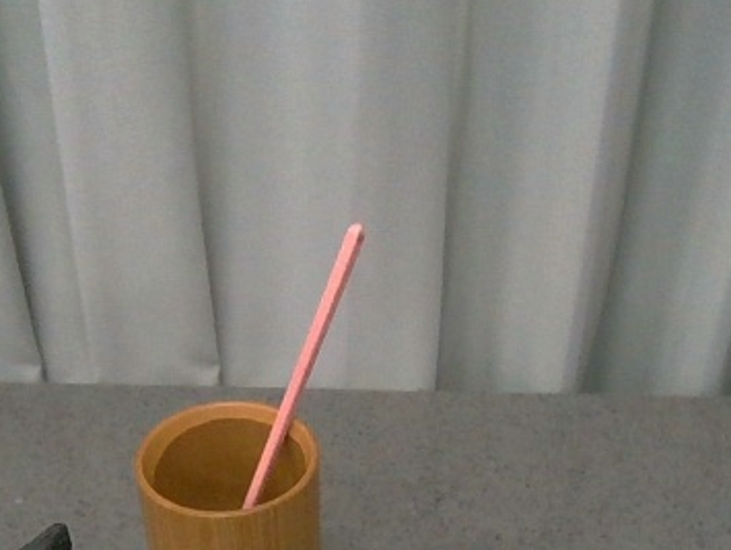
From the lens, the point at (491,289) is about six hundred forty-one millimetres away.
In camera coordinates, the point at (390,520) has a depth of five hundred two millimetres.
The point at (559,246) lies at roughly six hundred millimetres from the camera.
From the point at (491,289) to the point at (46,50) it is three hundred fifty-four millimetres.
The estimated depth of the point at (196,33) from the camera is five hundred forty-nine millimetres.
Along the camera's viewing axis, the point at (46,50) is five hundred eight millimetres out.
